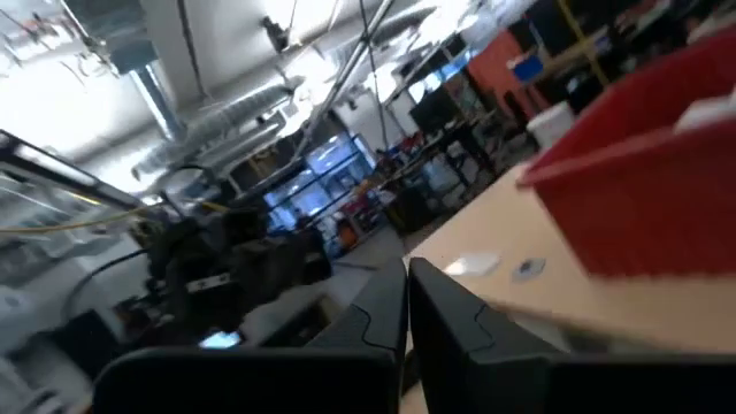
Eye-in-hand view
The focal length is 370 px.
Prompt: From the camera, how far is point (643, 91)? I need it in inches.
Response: 24.8 in

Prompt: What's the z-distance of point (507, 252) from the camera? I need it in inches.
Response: 35.2 in

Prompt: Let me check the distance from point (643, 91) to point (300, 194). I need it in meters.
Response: 5.416 m

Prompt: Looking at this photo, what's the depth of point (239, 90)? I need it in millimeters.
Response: 4458 mm

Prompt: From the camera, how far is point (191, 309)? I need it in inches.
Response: 13.4 in

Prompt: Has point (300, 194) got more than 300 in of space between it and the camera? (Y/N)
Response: N

